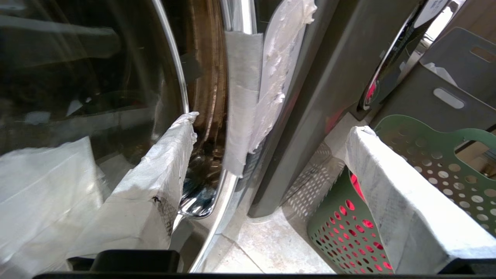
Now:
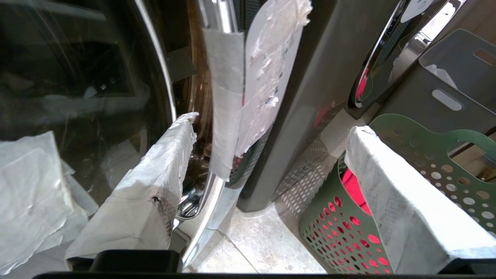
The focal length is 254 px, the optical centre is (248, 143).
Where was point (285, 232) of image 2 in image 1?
[293, 236]
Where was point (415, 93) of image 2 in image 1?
[416, 93]
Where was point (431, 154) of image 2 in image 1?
[437, 153]
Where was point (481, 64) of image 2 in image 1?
[478, 61]
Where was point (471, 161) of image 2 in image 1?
[473, 158]
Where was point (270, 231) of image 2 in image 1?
[279, 236]
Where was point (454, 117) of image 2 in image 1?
[456, 115]
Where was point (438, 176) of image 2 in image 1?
[445, 175]
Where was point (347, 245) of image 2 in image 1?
[360, 248]
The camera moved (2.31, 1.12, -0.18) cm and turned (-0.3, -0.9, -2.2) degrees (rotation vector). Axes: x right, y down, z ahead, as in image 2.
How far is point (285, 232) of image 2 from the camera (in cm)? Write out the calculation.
Match in image 1: (293, 236)
Lens distortion: small
Without the rotation = (293, 236) rotated by (0.3, 0.9, 2.2) degrees = (293, 236)
Disparity in x = 293 − 285 = 8 px, too small to triangulate
Estimated depth ≈ 65.8 cm
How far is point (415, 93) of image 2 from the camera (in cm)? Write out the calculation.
Match in image 1: (416, 93)
Lens distortion: small
Without the rotation = (416, 93) rotated by (0.3, 0.9, 2.2) degrees = (424, 98)
Disparity in x = 424 − 415 = 9 px, too small to triangulate
Estimated depth ≈ 69.6 cm
